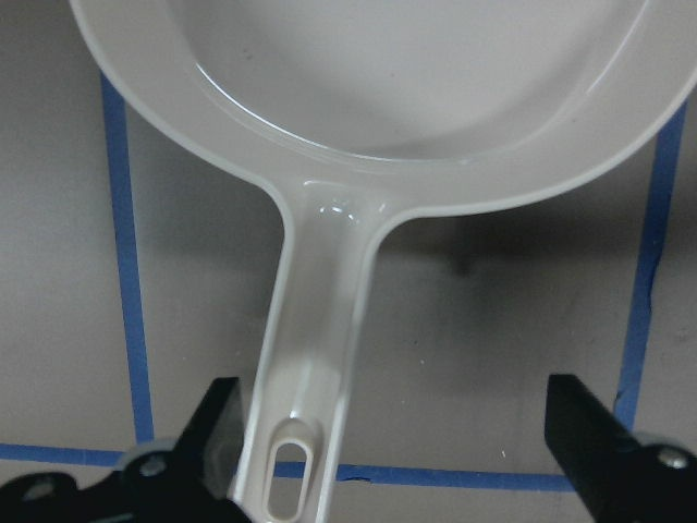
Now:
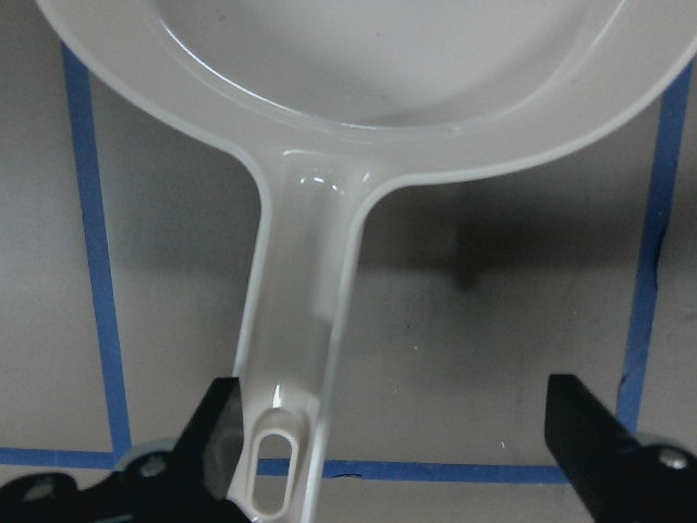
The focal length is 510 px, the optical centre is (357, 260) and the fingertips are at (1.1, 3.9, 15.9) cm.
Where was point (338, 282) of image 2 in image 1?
[352, 306]
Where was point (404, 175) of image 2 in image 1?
[415, 208]
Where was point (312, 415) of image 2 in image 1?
[326, 425]
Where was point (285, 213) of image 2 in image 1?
[306, 239]
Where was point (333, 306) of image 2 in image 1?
[348, 328]
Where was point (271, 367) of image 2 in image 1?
[289, 380]
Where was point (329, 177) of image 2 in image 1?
[346, 207]
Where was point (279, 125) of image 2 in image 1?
[301, 157]
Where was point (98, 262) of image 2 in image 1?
[128, 277]
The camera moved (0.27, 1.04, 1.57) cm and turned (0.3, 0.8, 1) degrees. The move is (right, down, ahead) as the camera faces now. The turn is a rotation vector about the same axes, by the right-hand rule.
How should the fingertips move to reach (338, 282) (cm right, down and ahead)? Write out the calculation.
In image 1: (352, 306)
Lens distortion: small
Without the rotation = (352, 306) rotated by (-0.3, -0.8, -1) degrees = (346, 309)
Shift in y = 309 - 282 = 27 px
Pixels from centre = 309 - 260 = 49 px
Depth = (focal length × move down - pixels from centre × move ahead) / shift = (510 × 1.04 - 49 × 1.57) / 27 = (530.4 - 76.93) / 27 = 453.47 / 27 = 16.8 cm
Right of the camera = (x - centre x) × depth / focal length = (338 - 357) × 16.8 / 510 = -0.6 cm
Down from the camera = (y - centre y) × depth / focal length = (282 - 260) × 16.8 / 510 = 0.7 cm
From the fingertips = (right, down, depth) - fingertips = (-0.6, 0.7, 16.8) - (1.1, 3.9, 15.9) = (-1.7, -3.2, 0.9) cm
Between the fingers? no
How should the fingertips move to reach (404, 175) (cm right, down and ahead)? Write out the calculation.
In image 1: (415, 208)
Lens distortion: small
Without the rotation = (415, 208) rotated by (-0.3, -0.8, -1) degrees = (407, 210)
Shift in y = 210 - 175 = 35 px
Pixels from centre = 210 - 260 = -50 px
Depth = (focal length × move down - pixels from centre × move ahead) / shift = (510 × 1.04 - (-50) × 1.57) / 35 = (530.4 - (-78.5)) / 35 = 608.9 / 35 = 17.4 cm
Right of the camera = (x - centre x) × depth / focal length = (404 - 357) × 17.4 / 510 = 1.6 cm
Down from the camera = (y - centre y) × depth / focal length = (175 - 260) × 17.4 / 510 = -2.9 cm
From the fingertips = (right, down, depth) - fingertips = (1.6, -2.9, 17.4) - (1.1, 3.9, 15.9) = (0.5, -6.8, 1.5) cm
Between the fingers? no
